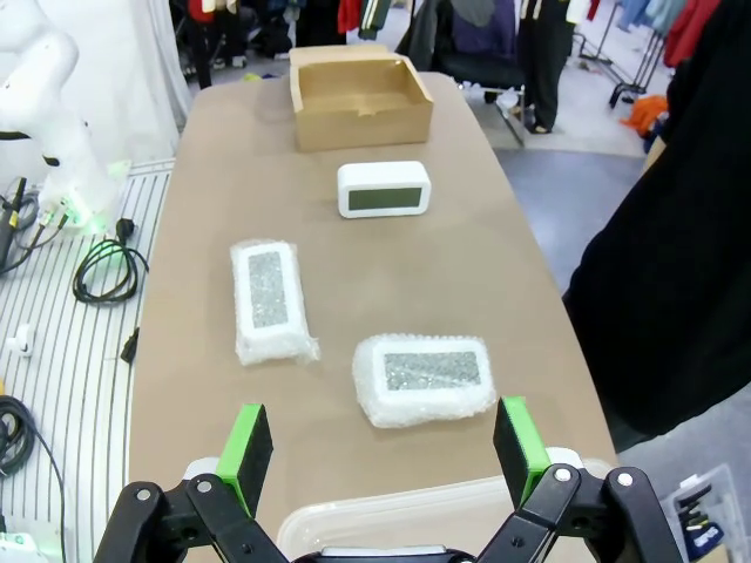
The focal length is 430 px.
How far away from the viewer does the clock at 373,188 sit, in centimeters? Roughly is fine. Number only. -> 60
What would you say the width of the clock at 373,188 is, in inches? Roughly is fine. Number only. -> 3
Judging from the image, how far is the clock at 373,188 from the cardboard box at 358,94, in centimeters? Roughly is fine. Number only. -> 37
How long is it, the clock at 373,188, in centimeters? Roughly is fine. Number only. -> 13
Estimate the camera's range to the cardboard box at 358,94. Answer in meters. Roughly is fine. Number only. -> 0.85
